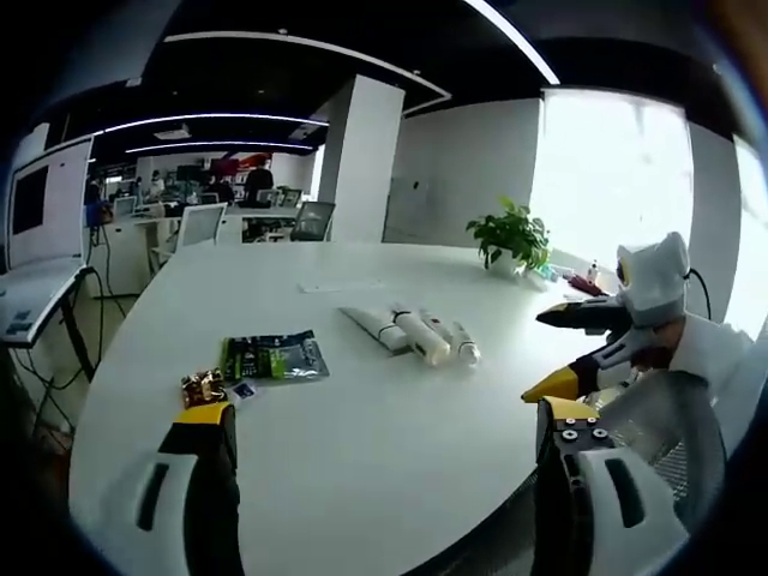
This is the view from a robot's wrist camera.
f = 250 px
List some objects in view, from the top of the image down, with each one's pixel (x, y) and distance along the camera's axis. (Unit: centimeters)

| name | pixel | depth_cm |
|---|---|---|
| office chair | [312, 222] | 228.5 |
| office chair | [198, 225] | 134.7 |
| green potted plant | [513, 239] | 98.8 |
| white tube | [430, 319] | 48.8 |
| white tube | [379, 327] | 44.1 |
| white tube | [429, 346] | 39.5 |
| white tube | [467, 351] | 41.2 |
| gold foil packet | [203, 388] | 23.9 |
| small white packet | [245, 390] | 26.7 |

